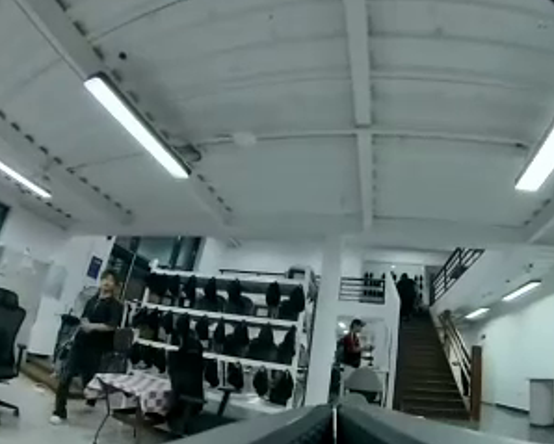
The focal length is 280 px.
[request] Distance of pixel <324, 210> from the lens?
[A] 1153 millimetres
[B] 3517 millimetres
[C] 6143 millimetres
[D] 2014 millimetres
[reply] B
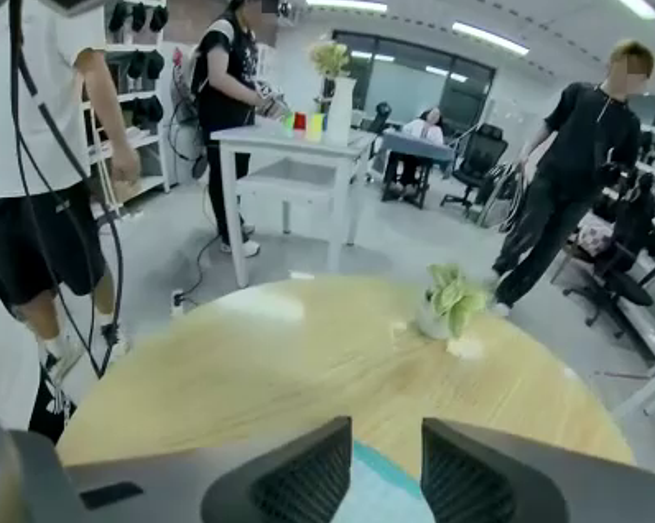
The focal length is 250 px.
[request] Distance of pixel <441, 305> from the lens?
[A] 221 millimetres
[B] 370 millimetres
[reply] A
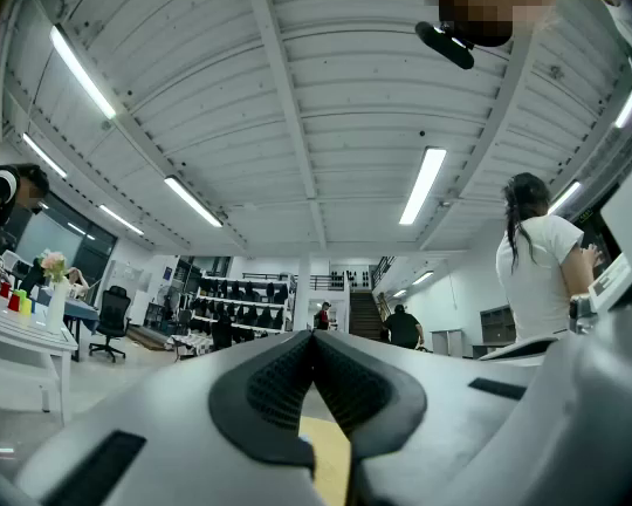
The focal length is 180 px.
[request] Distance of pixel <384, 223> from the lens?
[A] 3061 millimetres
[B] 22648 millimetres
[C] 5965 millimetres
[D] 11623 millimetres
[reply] A
